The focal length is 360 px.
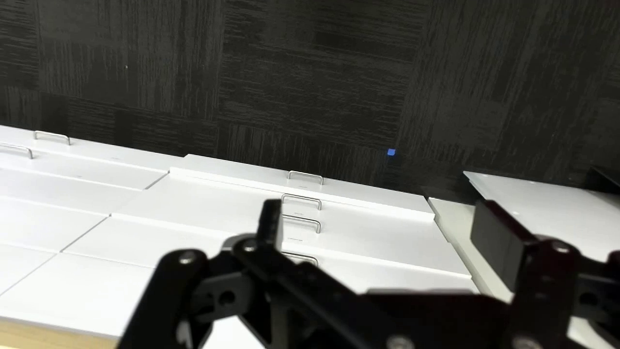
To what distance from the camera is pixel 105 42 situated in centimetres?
118.7

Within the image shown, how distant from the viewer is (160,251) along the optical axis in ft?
2.198

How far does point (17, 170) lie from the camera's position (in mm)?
896

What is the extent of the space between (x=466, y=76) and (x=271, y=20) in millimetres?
651

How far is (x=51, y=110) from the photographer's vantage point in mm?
1275

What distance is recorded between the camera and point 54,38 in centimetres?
119.2

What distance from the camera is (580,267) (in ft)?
0.354

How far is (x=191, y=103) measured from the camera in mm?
1233

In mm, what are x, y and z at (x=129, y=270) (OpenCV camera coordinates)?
(-309, 161, 602)

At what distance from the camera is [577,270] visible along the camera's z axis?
0.103 m

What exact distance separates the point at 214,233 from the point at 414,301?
70.5cm

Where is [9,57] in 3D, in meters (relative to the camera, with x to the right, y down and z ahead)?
(-1.036, -0.404, 1.222)

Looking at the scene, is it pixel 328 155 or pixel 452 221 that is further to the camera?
pixel 328 155

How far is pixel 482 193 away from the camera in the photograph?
113.9 cm

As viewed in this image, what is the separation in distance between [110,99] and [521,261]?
55.12 inches

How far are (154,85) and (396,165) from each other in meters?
0.883

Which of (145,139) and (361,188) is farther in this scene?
(145,139)

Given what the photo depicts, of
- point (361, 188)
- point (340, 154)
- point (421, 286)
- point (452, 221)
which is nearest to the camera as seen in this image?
point (421, 286)

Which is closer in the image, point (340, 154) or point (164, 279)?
point (164, 279)

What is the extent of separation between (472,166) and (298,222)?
72.6cm

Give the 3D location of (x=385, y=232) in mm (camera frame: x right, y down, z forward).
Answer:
(183, 141, 884)

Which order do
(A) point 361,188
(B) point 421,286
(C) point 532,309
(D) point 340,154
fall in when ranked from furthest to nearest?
(D) point 340,154
(A) point 361,188
(B) point 421,286
(C) point 532,309

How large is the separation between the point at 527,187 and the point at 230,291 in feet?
4.267
